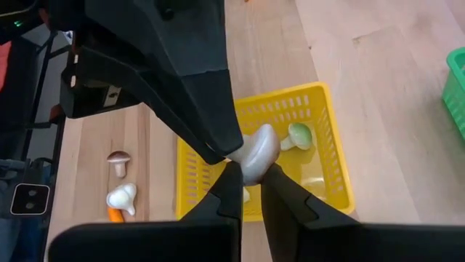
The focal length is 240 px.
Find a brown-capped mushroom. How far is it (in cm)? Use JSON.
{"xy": [118, 157], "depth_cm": 31.4}
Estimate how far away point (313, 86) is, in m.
0.210
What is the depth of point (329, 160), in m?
0.218
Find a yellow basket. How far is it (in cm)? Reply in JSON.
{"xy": [298, 104], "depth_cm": 23.3}
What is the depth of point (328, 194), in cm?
22.3
